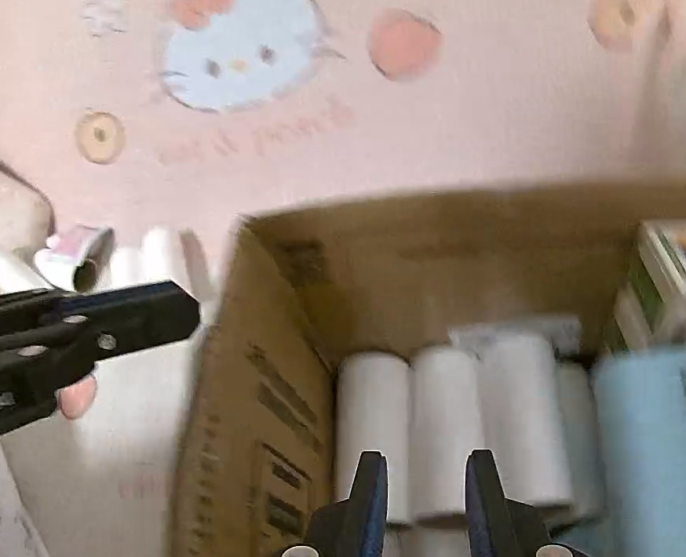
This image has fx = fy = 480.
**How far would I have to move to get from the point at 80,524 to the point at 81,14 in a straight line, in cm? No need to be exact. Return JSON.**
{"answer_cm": 53}

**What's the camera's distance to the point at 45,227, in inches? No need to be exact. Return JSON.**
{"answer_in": 22}

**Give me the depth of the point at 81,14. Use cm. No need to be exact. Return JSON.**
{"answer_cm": 44}

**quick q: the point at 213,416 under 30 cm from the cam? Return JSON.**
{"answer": true}

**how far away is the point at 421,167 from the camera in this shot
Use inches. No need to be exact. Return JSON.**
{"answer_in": 20}

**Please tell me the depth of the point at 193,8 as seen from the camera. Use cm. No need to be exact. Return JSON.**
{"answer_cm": 46}

